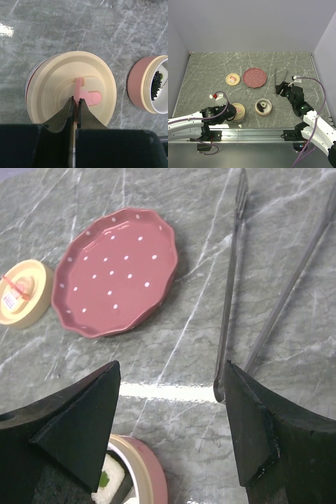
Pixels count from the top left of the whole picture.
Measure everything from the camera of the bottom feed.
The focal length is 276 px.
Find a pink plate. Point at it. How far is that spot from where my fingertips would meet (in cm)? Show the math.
Where the fingertips would meet: at (170, 368), depth ≈ 14.9 cm
Pink plate: at (116, 272), depth ≈ 37.8 cm
Ahead = object depth - fingertip depth = 37.8 - 14.9 = 22.9 cm
Right of the fingertips ≈ -8.2 cm
Down from the fingertips ≈ -10.4 cm
Distance = √(ahead² + right² + down²) = √(22.9² + (-8.2)² + (-10.4)²) = 26.5 cm
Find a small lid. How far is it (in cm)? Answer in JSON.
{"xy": [21, 297], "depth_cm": 42.6}
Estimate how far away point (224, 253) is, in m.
0.34
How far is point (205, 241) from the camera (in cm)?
35.2
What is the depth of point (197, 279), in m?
0.34
